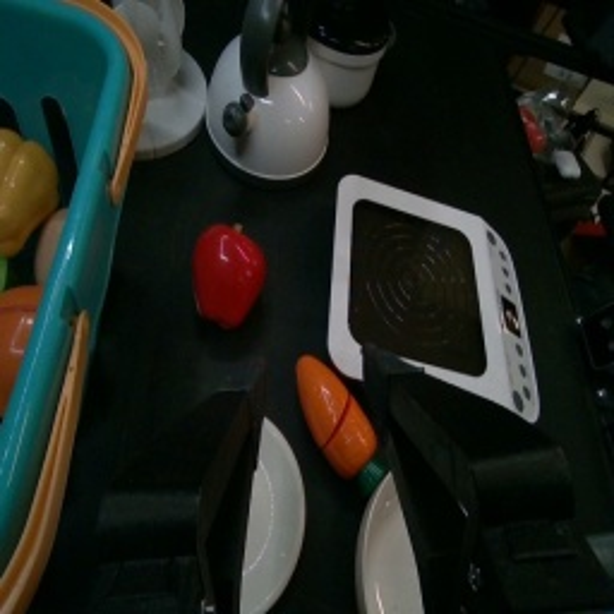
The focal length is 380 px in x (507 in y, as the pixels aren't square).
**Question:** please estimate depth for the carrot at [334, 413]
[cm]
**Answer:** 24.3cm

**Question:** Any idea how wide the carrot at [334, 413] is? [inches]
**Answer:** 1.2in

